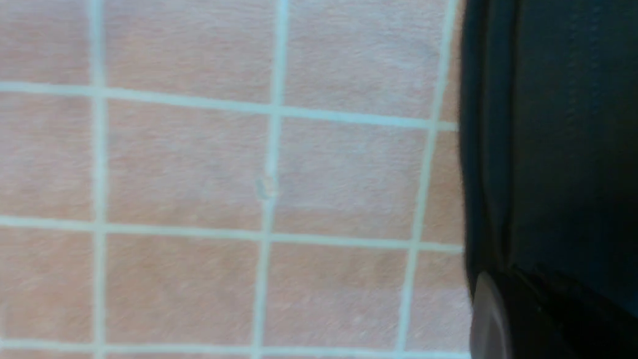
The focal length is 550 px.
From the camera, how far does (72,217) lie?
0.507ft

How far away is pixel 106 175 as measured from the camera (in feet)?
0.501

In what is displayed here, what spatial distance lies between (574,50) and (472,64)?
0.029 m

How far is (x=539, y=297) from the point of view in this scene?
4.09 inches

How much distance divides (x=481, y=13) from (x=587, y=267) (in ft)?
0.277

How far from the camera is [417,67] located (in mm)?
159

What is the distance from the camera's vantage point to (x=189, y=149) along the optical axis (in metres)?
0.154

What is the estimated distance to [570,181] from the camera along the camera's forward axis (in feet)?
0.552

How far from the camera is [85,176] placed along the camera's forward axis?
0.152 metres

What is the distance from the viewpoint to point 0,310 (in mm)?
159

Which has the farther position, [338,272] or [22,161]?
[338,272]

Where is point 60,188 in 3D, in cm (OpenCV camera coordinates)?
(-7.1, 0.2, 15.1)

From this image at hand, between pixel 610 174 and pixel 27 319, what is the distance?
177mm

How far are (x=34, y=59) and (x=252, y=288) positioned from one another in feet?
0.287

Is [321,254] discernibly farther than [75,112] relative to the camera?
Yes

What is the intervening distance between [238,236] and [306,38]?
0.061 meters

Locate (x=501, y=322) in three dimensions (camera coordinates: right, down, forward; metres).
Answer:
(0.032, 0.025, 0.100)

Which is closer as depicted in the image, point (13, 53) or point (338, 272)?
point (13, 53)

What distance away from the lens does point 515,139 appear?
0.541 feet

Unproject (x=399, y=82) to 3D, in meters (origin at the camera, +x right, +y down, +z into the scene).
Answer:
(0.023, -0.028, 0.159)

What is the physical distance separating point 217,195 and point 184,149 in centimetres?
1.6
